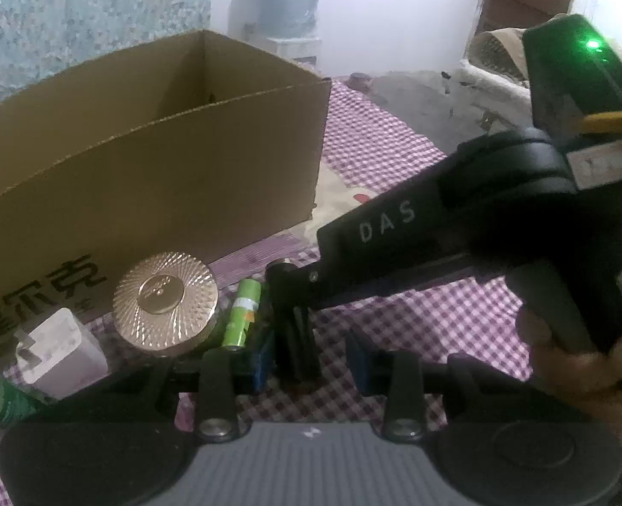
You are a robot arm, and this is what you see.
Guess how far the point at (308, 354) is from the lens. About 165mm from the camera.
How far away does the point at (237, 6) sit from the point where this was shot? Looks like 1089mm.
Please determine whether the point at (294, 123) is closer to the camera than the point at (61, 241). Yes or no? no
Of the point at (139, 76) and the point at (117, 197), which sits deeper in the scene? Farther: the point at (139, 76)
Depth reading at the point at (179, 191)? It's 150mm away.
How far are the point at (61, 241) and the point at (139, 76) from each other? They're about 232mm apart.
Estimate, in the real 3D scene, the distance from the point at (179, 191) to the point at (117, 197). The distance is about 33mm.
